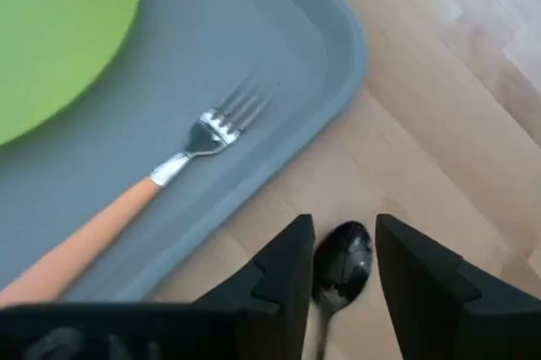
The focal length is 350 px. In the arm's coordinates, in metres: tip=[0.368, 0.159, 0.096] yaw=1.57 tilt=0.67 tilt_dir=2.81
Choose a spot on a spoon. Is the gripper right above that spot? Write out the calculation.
Spoon: at (342, 258)
Going straight down, the gripper lands at: (289, 244)
Offset right in the image: about 0.029 m
Offset up in the image: about -0.008 m
Image right, in the arm's axes = (cos(yaw), sin(yaw)) = (cos(1.57), sin(1.57)) = (0.001, 1.000)
Image up, in the arm's axes = (-sin(yaw), cos(yaw)) = (-1.000, 0.001)
Move = offset right * image right + offset up * image up = 0.029 * (0.001, 1.000) + (-0.008) * (-1.000, 0.001) = (0.008, 0.029) m
New position = tip + move = (0.368, 0.159) + (0.008, 0.029) = (0.376, 0.188) m
Distance to move = sqrt(0.008^2 + 0.029^2) = 0.030 m
Lined up (within 0.02 m)? 0.030 >= 0.02, so no
